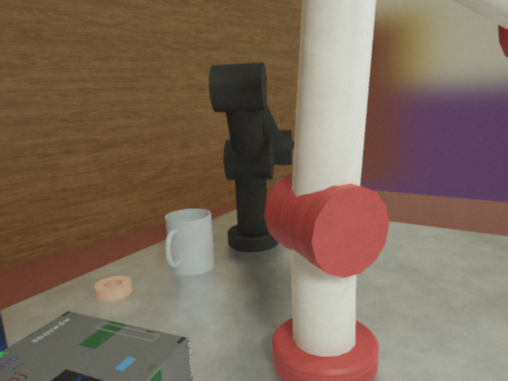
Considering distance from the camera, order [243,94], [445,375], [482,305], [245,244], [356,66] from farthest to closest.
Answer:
[245,244]
[243,94]
[482,305]
[445,375]
[356,66]

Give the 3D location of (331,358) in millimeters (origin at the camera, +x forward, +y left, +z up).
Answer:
(499, -92, -199)

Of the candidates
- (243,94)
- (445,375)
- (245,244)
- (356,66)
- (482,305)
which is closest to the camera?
(356,66)

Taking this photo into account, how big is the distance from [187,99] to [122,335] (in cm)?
383.4

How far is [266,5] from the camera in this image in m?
4.751

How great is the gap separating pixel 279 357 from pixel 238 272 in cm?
32.9

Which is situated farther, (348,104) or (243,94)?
(243,94)

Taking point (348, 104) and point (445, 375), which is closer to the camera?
point (348, 104)

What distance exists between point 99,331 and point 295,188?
31.0 centimetres

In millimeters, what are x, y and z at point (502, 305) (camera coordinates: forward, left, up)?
(664, -392, -183)

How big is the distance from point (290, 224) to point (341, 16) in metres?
0.225

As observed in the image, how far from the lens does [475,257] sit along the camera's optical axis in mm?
852

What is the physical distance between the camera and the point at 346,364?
48.6 cm

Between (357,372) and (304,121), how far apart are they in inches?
11.54

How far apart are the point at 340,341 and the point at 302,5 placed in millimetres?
388

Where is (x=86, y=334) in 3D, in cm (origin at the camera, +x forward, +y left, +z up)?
(53.0, 21.2, -18.2)

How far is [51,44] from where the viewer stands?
3.226 m

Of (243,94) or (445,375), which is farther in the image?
(243,94)

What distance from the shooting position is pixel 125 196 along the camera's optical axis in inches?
150.84

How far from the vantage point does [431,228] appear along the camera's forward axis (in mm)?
1032

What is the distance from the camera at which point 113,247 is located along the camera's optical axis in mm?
3545

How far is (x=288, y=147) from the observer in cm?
105.8

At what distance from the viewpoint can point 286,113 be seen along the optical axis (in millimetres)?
5225
